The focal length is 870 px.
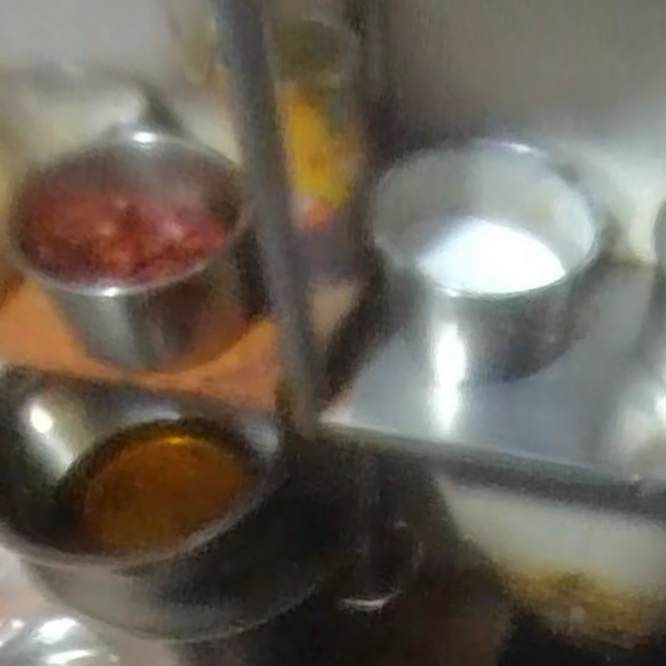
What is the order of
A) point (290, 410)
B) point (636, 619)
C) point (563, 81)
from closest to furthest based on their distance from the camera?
1. point (290, 410)
2. point (563, 81)
3. point (636, 619)

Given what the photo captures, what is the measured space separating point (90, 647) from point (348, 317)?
0.772 meters

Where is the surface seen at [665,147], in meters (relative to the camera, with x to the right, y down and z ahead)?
(0.297, -0.163, 0.776)

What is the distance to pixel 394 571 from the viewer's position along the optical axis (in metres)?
0.874

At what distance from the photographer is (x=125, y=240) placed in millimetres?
735

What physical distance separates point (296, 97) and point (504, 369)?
0.851ft

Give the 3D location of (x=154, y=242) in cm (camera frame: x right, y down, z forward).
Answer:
(-13.3, -6.5, 73.6)

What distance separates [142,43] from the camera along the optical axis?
73.1 cm

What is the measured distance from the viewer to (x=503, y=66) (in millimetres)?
808

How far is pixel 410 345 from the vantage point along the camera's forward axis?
725mm

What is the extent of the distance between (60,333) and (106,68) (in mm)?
213

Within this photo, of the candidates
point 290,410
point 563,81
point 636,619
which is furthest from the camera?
point 636,619

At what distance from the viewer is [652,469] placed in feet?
2.152

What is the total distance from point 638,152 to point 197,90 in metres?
0.378

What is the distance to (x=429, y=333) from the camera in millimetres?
720

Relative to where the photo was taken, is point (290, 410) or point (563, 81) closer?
point (290, 410)

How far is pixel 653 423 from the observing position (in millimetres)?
678

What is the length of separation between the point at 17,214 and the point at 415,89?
38.6 cm

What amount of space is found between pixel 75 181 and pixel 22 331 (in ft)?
0.408

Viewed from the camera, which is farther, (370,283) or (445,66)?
(445,66)

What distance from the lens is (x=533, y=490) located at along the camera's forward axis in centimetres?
104.6

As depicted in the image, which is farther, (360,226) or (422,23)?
(422,23)

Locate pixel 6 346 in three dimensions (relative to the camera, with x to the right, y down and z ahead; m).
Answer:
(-0.255, 0.018, 0.760)
